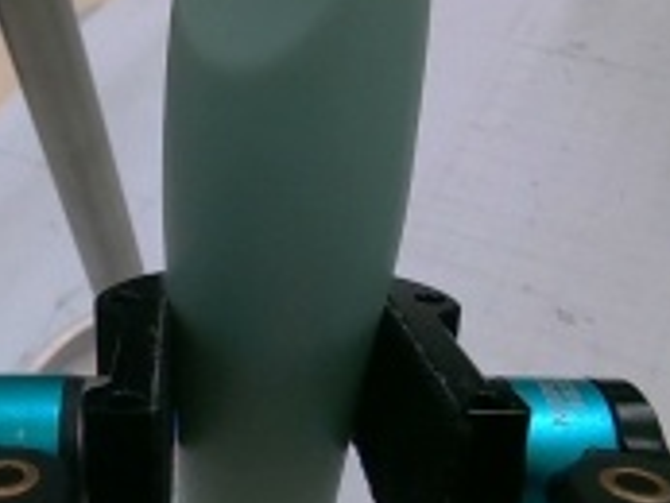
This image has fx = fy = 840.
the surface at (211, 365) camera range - 0.095 metres.
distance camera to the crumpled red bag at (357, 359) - No crumpled red bag visible.
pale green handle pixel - (296, 210)
